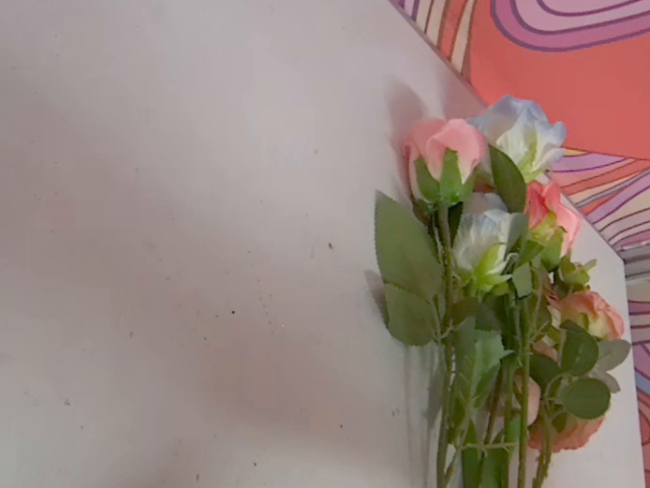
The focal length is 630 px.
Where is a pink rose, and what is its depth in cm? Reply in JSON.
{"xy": [438, 136], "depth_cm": 43.9}
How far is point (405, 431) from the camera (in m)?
0.406
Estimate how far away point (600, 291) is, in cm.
71.9
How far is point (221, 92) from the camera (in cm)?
34.3
